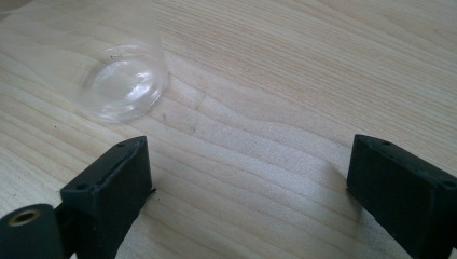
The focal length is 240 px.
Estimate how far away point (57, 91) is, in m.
0.123
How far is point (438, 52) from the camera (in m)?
0.137
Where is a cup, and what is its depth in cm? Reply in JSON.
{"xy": [84, 42], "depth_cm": 14.1}
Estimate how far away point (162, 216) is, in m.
0.094
